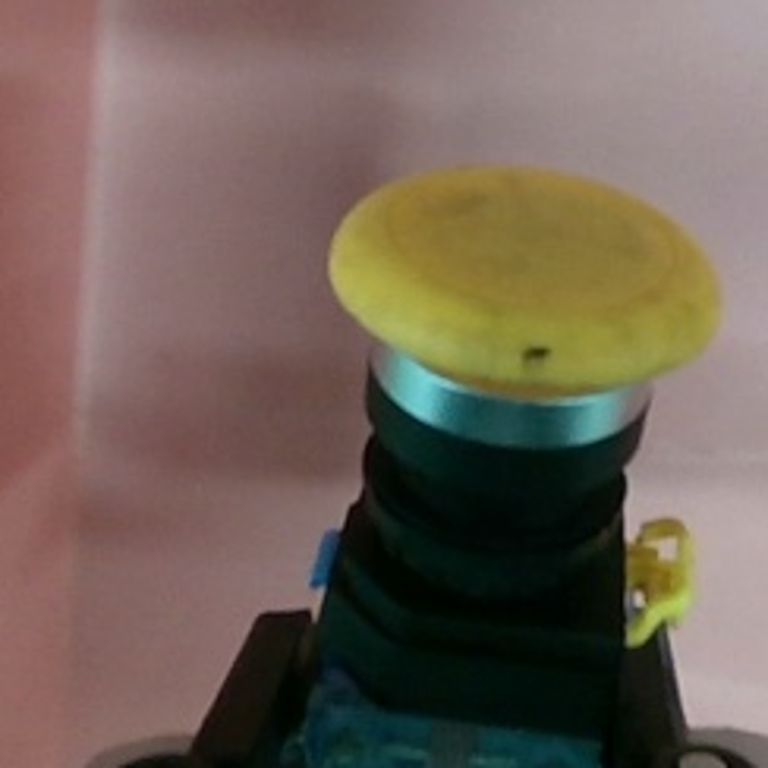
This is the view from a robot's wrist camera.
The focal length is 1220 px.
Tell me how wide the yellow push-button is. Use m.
Approx. 0.039 metres
